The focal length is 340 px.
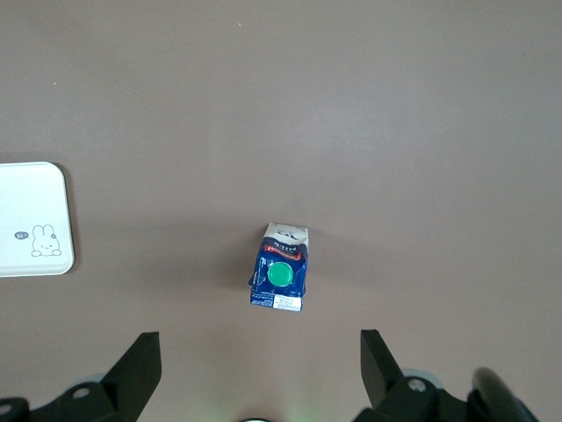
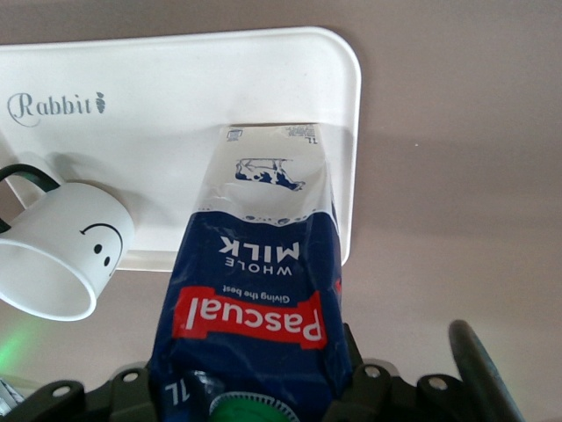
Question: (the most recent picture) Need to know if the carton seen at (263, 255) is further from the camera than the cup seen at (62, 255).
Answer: no

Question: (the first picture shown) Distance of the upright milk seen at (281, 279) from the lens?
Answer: approximately 452 millimetres

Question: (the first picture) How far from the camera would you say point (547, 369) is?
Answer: approximately 682 millimetres

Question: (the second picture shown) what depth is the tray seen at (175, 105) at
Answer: approximately 252 millimetres

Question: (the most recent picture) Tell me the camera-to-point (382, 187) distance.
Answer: approximately 279 millimetres

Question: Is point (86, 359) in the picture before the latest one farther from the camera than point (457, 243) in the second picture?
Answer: yes

